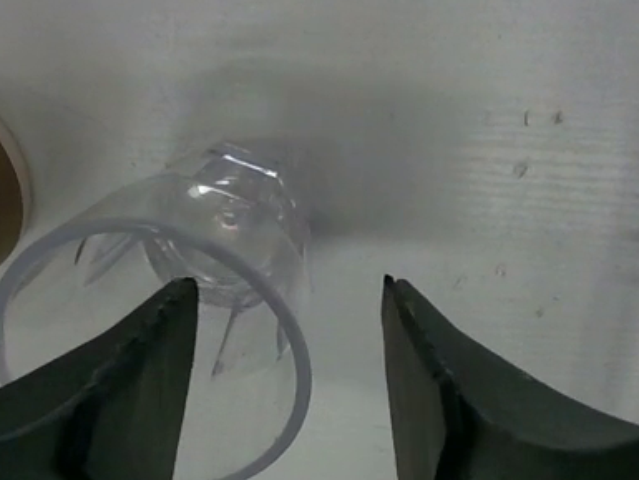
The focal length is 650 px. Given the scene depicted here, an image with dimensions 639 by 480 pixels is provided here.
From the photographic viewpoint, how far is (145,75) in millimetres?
175

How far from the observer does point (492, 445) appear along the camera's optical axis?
0.066m

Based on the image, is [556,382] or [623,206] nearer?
[623,206]

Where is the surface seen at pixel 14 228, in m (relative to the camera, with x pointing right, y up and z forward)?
(-0.088, 0.003, 0.185)

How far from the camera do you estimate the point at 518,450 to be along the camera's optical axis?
5.9 cm

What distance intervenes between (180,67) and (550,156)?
102 millimetres

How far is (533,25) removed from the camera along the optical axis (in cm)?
15.8

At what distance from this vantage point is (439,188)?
0.589 feet

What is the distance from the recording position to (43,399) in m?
0.079

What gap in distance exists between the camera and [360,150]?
0.177m

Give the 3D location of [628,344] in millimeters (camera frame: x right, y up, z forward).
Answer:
(92, -31, 194)

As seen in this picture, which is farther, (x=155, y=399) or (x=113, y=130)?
(x=113, y=130)

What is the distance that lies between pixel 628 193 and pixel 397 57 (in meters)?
0.073

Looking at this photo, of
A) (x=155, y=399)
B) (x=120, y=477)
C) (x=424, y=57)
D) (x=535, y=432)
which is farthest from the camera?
(x=424, y=57)

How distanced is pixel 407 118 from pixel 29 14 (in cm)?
10.6

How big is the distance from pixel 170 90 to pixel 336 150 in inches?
1.91

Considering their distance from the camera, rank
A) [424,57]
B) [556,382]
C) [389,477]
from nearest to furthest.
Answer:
[424,57], [556,382], [389,477]

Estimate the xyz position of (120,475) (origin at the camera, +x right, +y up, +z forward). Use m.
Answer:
(-0.026, -0.031, 0.086)

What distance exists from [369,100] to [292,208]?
0.038 meters

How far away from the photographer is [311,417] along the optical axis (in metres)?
0.220

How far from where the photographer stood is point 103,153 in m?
0.186

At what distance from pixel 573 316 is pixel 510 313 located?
1.8 centimetres
